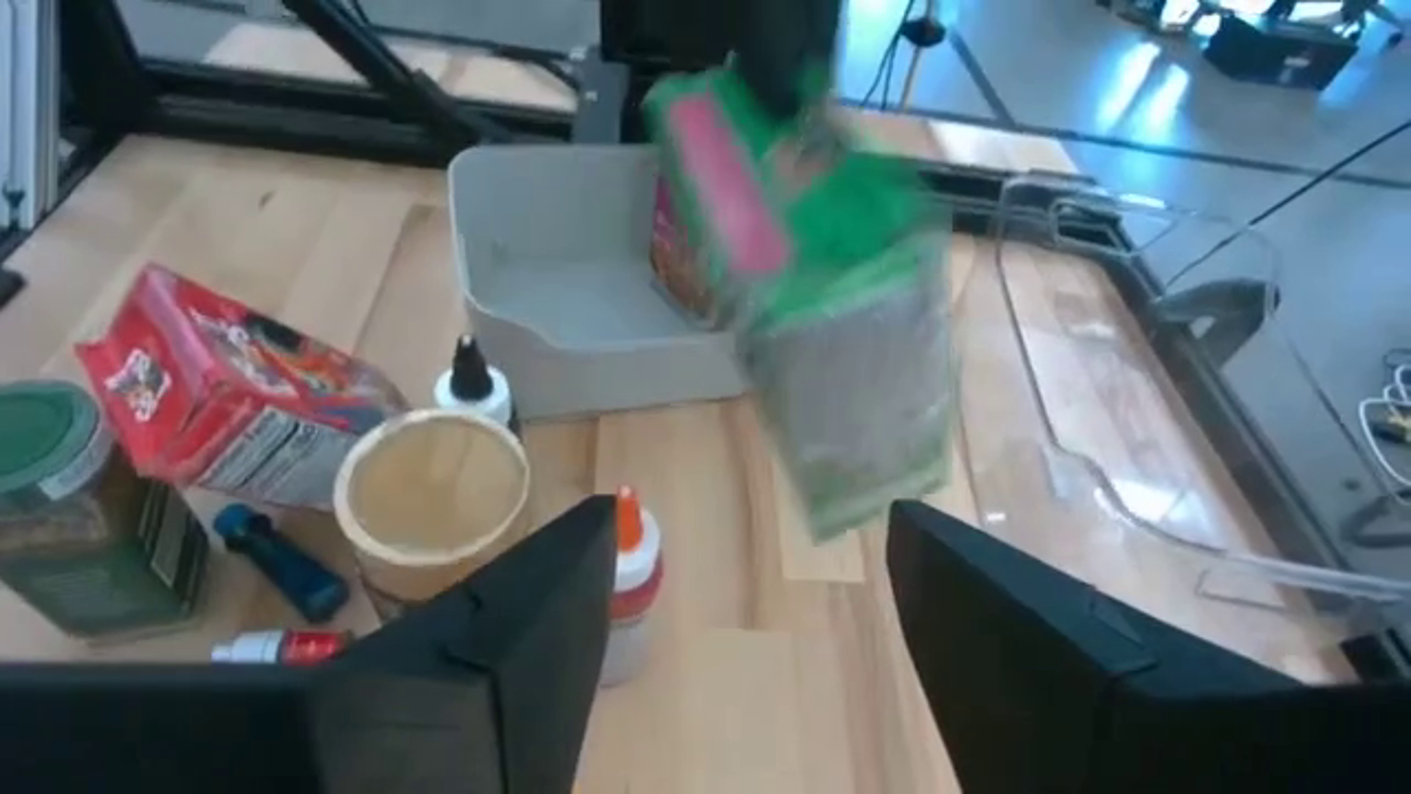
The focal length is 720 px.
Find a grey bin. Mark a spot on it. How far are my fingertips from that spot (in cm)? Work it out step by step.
Where the fingertips would meet: pixel (769, 523), depth ≈ 10.9 cm
Grey bin: pixel (521, 245), depth ≈ 43.4 cm
Ahead = object depth - fingertip depth = 43.4 - 10.9 = 32.5 cm
Right of the fingertips ≈ -11.9 cm
Down from the fingertips ≈ -11.3 cm
Distance = √(ahead² + right² + down²) = √(32.5² + (-11.9)² + (-11.3)²) = 36.4 cm
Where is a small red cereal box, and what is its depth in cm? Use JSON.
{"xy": [243, 406], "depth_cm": 22.7}
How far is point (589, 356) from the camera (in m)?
0.355
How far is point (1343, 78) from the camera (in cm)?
352.0
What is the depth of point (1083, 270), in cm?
56.6
